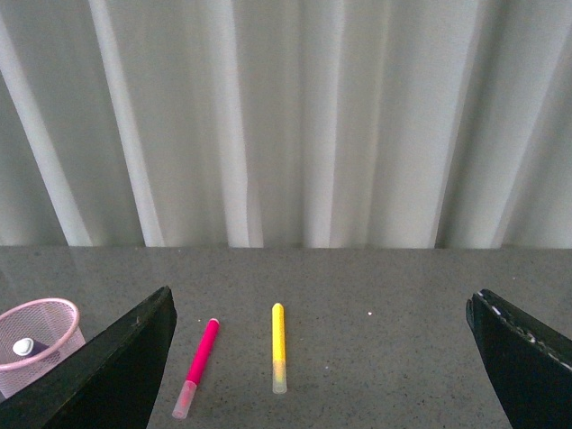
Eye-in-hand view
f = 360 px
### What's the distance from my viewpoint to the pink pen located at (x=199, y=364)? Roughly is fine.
About 412 millimeters

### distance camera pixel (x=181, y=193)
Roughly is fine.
About 635 millimeters

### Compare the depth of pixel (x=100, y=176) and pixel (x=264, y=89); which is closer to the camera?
Pixel (x=264, y=89)

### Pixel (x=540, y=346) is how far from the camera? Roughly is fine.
About 73 millimeters

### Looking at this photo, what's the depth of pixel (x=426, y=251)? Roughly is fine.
About 631 millimeters

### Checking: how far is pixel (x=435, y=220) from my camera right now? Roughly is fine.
About 623 millimeters

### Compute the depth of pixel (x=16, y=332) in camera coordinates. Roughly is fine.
About 379 millimeters

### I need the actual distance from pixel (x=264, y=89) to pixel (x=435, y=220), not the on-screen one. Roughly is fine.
About 363 millimeters

